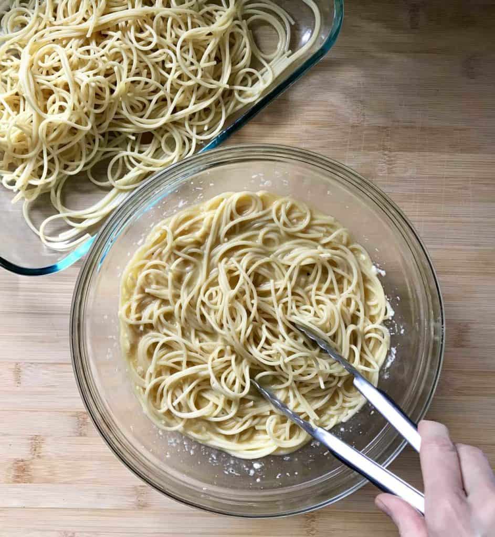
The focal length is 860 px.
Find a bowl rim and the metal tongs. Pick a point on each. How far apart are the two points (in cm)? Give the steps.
Bowl rim: at (169, 181), depth ≈ 62.5 cm
Metal tongs: at (351, 451), depth ≈ 57.3 cm
Gap in the image plane ≈ 22.4 cm
Depth gap = 62.5 − 57.3 = 5.2 cm
Straight-line distance = √(gap in the image plane² + depth gap²) = √(22.4² + 5.2²) = 23.0 cm
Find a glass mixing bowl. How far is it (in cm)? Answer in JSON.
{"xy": [312, 460], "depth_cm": 62.7}
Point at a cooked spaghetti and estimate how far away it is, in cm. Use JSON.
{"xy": [248, 320], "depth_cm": 62.0}
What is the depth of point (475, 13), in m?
0.666
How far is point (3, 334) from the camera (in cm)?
65.1
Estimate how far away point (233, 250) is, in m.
0.631
